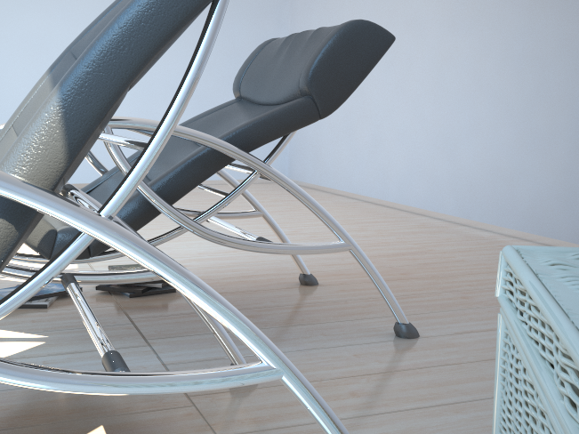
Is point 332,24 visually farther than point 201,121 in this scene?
Yes

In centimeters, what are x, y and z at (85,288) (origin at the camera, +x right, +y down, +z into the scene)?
(-78, 28, 302)

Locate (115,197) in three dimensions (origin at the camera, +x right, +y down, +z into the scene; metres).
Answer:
(-0.25, -0.03, 1.14)

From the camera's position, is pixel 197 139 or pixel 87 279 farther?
pixel 197 139

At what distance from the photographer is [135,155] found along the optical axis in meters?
2.71

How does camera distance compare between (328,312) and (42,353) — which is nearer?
(42,353)

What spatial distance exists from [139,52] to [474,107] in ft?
12.5

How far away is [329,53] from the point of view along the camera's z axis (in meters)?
2.25

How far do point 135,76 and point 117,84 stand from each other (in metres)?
0.03

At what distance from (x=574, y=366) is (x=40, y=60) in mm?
6441

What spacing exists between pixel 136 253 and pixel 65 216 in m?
0.11

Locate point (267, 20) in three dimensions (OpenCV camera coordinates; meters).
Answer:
(-0.20, -1.80, 7.19)

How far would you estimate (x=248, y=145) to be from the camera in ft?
7.26

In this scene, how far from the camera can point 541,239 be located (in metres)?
4.18

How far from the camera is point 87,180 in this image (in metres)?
6.77

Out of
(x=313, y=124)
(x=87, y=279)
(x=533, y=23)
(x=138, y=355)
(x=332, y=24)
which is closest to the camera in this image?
(x=87, y=279)

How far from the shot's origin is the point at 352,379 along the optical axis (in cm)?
205

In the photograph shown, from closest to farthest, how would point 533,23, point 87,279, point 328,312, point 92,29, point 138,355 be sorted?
point 92,29
point 87,279
point 138,355
point 328,312
point 533,23

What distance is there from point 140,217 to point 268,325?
2.11ft

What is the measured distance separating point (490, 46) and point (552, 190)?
0.96m

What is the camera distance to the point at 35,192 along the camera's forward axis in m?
1.04

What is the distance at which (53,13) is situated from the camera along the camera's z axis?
6493mm

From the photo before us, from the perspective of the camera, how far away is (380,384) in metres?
2.01
